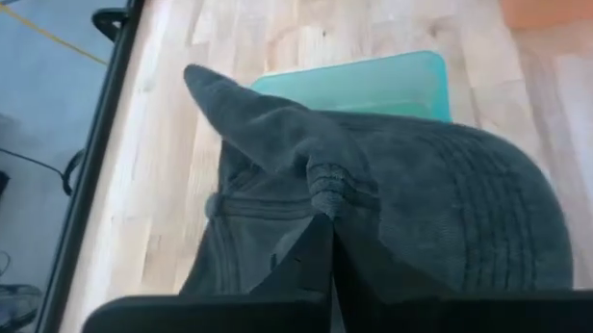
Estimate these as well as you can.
<question>Could you check which is nearer to the camera, the surface at (10, 166) or the surface at (177, 197)?</question>
<answer>the surface at (177, 197)</answer>
<question>Give the depth of the surface at (493, 40) relative to the camera. I need it in cm.</question>
<answer>approximately 32.4 cm</answer>
<question>Find the distance between the surface at (179, 184) and the camera. I need it in cm.</question>
<answer>approximately 39.6 cm</answer>
<question>How much distance separates the camera from the surface at (24, 52) in cm?</question>
<answer>approximately 246.2 cm</answer>
<question>How long would a straight line from the surface at (350, 108) to the surface at (10, 166) be in cm?</question>
<answer>approximately 260.0 cm</answer>
